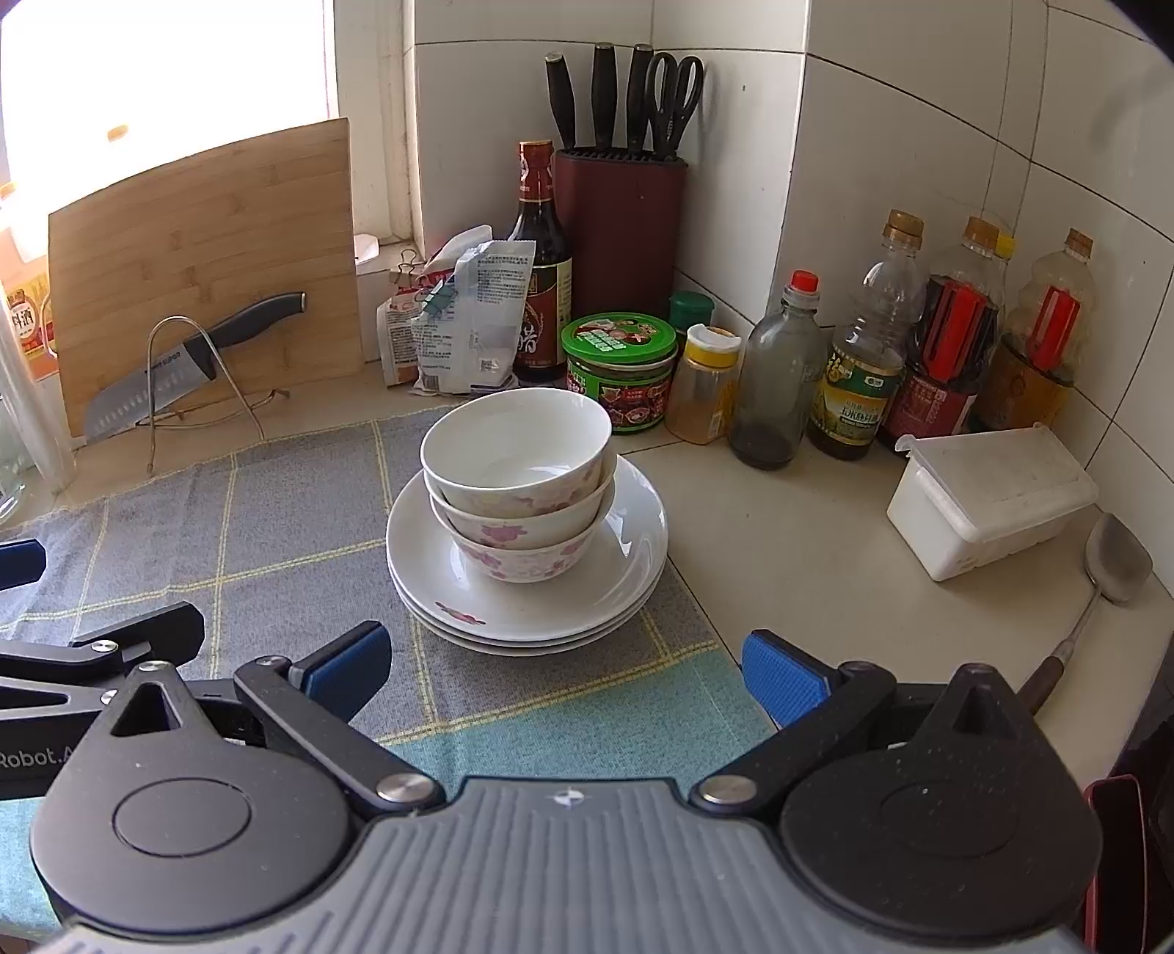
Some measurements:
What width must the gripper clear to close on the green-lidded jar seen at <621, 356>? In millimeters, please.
Around 96 millimeters
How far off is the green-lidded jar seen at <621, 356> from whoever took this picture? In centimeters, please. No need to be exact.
Around 44 centimeters
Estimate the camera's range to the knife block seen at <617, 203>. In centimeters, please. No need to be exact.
Around 46 centimeters
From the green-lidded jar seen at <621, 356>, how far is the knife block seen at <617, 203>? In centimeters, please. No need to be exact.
Around 16 centimeters
